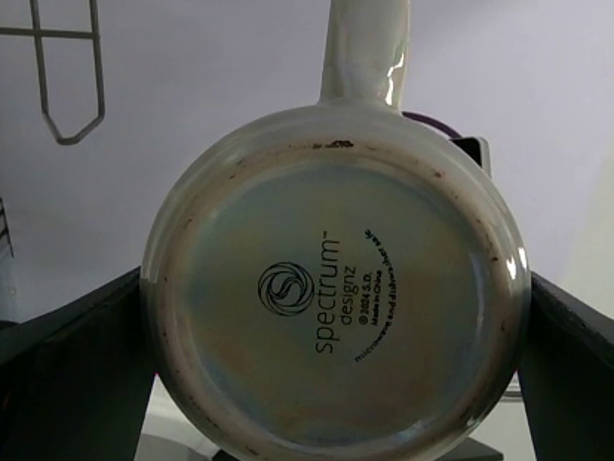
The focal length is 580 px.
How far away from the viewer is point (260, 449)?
12.4cm

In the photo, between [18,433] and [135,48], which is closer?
[18,433]

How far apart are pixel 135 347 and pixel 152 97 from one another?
674 millimetres

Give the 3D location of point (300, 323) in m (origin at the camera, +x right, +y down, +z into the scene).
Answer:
(-0.001, 0.018, 0.116)

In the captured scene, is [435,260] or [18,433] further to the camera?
[435,260]

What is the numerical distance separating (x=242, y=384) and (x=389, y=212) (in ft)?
0.151

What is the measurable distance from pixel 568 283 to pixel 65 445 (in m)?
1.053

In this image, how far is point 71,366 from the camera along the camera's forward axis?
0.340 ft

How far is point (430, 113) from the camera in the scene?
79.3 centimetres

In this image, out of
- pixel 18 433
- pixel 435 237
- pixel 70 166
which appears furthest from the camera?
pixel 70 166

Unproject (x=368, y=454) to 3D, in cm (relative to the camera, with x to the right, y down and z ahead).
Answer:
(1.3, 4.6, 12.1)

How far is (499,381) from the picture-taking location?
0.384 feet

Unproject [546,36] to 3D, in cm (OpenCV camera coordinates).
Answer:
(32.5, -26.4, 75.0)

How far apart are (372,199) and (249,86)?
674mm

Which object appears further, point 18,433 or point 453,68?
point 453,68

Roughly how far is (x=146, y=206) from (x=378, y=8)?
0.731 metres

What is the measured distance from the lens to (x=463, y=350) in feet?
0.374

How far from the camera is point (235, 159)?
11.2cm

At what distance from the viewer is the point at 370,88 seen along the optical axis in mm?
138

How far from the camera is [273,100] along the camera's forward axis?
76.7 cm

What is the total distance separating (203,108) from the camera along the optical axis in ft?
2.516

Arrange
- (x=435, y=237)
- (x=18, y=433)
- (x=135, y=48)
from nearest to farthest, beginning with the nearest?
(x=18, y=433)
(x=435, y=237)
(x=135, y=48)

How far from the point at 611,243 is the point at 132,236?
0.798 m
